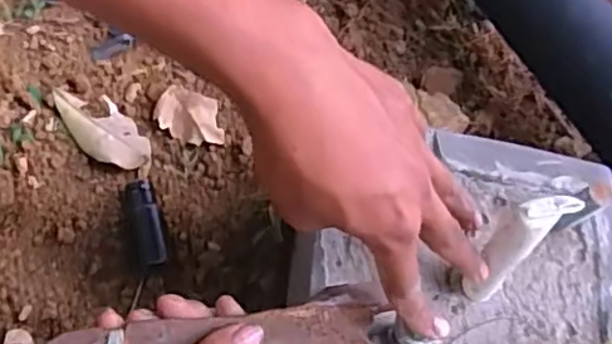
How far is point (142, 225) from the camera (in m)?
0.580
